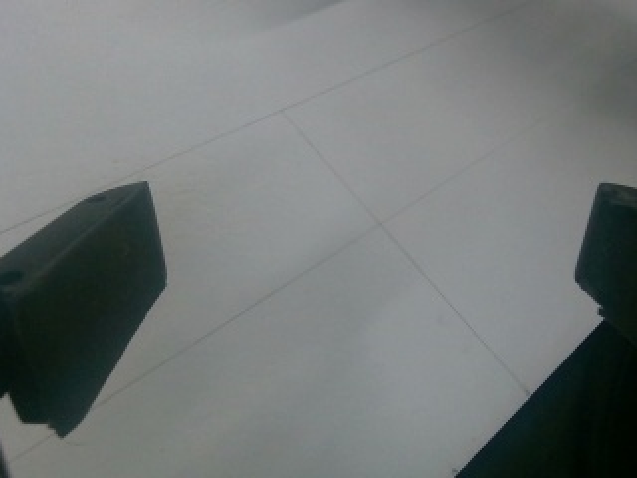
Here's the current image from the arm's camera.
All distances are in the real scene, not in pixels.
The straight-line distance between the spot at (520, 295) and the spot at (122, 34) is 0.280 meters.
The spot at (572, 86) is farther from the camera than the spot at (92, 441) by 0.134 meters.
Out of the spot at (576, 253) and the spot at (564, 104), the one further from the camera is the spot at (564, 104).
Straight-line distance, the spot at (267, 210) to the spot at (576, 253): 0.171 meters.
